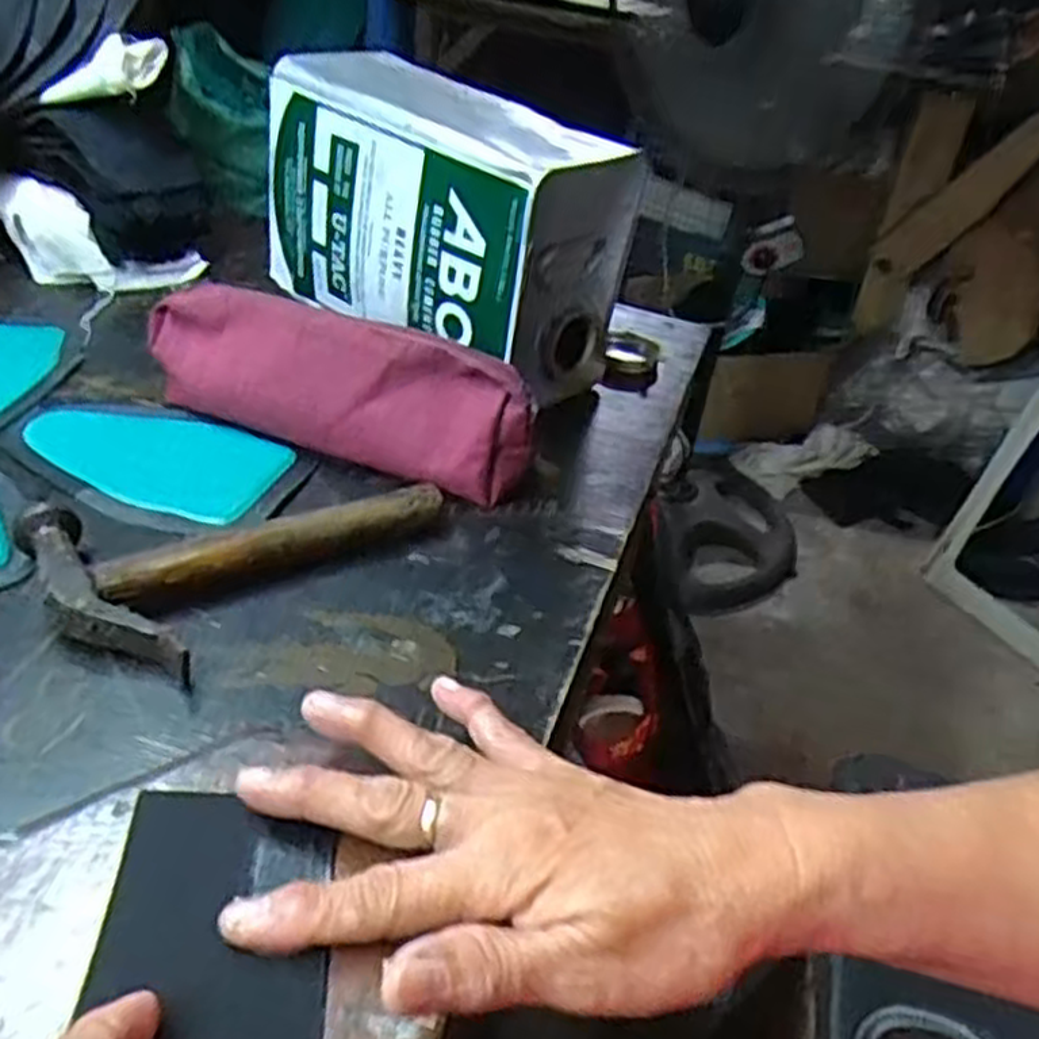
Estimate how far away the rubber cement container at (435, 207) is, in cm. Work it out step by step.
Opposite edges: (269, 148), (621, 284)
True size ≈ 24.7 cm
Size in the image = √((621 - 269)² + (284 - 148)²) = 377 px
Focal length ≈ 960 px
Depth = focal length × true size / size in the image = 960 × 24.7 / 377 = 62.9 cm
